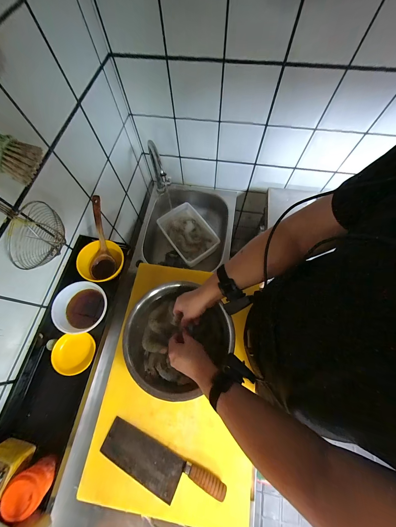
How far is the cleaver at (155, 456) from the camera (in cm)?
46.0
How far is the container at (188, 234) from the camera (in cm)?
85.4
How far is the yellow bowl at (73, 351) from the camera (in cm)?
44.8
